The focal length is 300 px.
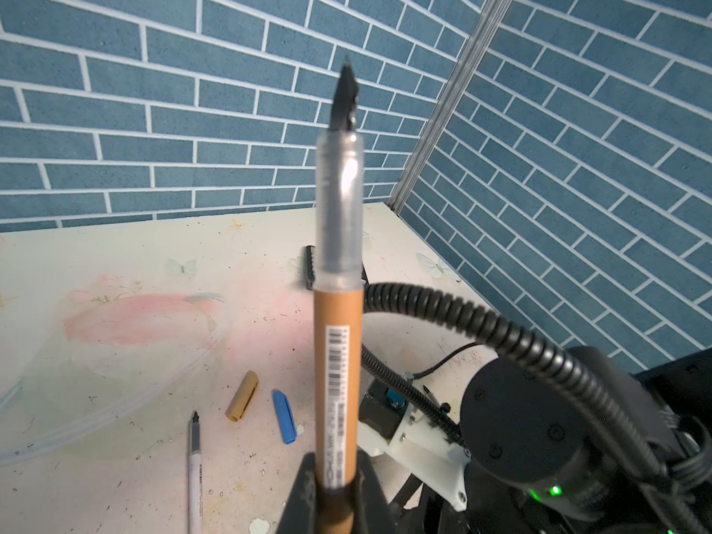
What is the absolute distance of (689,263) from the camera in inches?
21.49

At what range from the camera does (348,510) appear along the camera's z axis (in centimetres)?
7.5

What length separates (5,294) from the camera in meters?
0.317

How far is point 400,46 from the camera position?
606 mm

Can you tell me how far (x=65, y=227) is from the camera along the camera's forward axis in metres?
0.422

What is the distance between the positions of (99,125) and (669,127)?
2.788ft

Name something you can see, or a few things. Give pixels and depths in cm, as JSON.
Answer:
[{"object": "brown pen", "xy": [338, 350], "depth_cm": 6.9}, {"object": "blue cap", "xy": [284, 415], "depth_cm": 33.8}, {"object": "tan cap", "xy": [242, 396], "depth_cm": 33.5}]

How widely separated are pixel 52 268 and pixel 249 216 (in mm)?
311

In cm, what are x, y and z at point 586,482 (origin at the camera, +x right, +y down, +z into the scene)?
(9.3, 8.2, 12.3)

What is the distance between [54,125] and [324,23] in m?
0.391

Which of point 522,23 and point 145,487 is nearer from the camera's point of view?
point 145,487

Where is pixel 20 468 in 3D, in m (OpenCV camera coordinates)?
(-0.292, 0.162, 0.224)

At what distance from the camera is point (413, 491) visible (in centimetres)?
26.0

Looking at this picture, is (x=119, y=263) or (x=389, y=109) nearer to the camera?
(x=119, y=263)

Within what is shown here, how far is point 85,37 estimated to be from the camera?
1.082ft

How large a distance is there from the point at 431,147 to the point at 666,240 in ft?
1.635

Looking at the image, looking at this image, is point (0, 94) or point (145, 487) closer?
point (145, 487)

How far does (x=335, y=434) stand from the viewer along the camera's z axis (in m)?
0.072
